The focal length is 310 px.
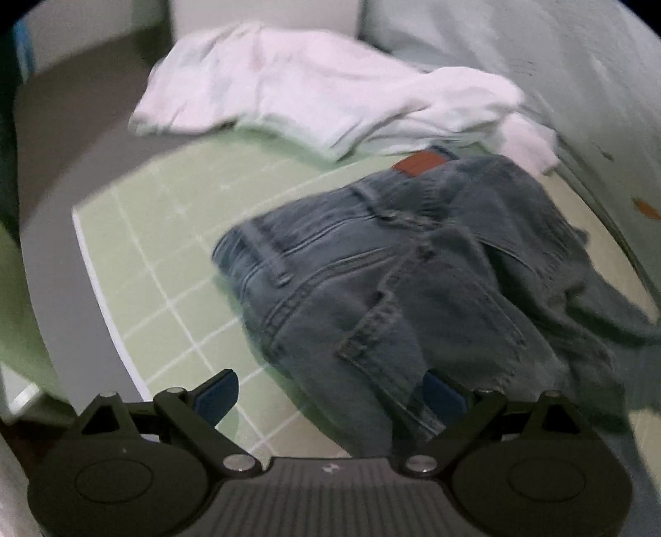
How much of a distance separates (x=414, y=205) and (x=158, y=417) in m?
0.243

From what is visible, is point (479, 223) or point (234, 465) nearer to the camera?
point (234, 465)

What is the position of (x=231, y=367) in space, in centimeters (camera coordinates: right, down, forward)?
(-6.6, 4.6, 19.7)

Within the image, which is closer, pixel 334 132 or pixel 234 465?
pixel 234 465

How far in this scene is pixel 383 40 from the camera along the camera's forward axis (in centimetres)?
48.5

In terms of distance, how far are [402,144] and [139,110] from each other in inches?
12.56

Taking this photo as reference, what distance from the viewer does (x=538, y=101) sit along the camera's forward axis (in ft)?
1.277

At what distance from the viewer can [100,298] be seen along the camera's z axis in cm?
19.8

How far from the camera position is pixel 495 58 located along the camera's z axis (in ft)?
1.288

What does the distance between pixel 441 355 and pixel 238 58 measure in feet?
1.258

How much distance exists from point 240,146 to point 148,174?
103mm

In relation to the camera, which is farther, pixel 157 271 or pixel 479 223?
pixel 479 223

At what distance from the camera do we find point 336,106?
0.264 meters

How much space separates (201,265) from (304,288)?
96 mm

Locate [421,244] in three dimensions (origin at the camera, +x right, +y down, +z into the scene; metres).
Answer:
(0.069, -0.041, 0.222)

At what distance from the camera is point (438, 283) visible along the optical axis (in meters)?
0.211

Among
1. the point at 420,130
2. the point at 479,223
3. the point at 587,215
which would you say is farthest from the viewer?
the point at 587,215

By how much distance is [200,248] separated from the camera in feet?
0.759

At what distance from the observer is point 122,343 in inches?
7.42

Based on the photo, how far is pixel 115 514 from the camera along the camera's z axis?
0.116ft

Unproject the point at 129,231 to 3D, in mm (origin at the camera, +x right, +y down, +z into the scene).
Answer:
(-177, -60, 228)

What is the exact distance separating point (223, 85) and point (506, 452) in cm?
39.1

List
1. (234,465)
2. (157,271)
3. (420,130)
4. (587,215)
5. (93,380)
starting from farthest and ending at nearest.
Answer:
(587,215) → (420,130) → (157,271) → (93,380) → (234,465)
